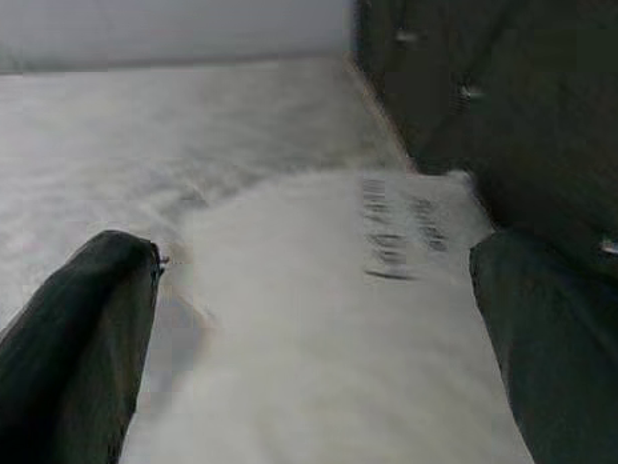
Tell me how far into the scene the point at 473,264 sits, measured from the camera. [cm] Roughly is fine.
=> 11 cm
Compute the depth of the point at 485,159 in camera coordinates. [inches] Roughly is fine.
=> 22 in
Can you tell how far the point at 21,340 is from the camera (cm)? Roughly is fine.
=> 6 cm
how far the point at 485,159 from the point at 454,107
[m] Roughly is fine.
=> 0.10 m
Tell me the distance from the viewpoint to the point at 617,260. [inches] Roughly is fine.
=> 15 in
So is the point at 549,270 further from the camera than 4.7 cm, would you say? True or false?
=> true
